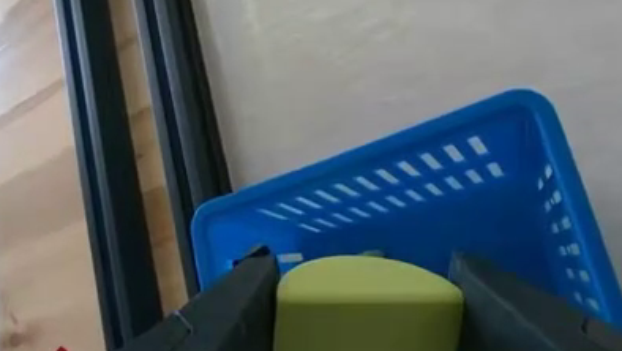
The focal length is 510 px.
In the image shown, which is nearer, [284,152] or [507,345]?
[507,345]

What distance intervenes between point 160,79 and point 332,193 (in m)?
0.118

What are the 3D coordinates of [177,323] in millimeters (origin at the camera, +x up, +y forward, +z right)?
(-21, 72, -19)

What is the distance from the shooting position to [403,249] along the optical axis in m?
0.186

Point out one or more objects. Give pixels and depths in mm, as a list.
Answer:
- blue bin (504,192): 171 mm
- black frame rail (103,98): 254 mm

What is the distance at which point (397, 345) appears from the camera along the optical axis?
0.091 meters

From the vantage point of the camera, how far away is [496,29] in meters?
0.185

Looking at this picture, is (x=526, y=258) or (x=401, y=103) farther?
(x=401, y=103)

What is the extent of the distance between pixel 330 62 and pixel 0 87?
7.86 inches

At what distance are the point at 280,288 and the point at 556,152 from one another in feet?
0.240

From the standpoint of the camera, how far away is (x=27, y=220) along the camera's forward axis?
0.936 ft

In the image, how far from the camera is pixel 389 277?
94mm

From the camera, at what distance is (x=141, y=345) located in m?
0.066

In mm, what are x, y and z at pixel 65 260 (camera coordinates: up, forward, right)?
(-45, 273, -131)

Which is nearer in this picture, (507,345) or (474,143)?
(507,345)

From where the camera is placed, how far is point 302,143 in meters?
0.215

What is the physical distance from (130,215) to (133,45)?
8.6 centimetres

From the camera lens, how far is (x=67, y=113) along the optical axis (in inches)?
10.54
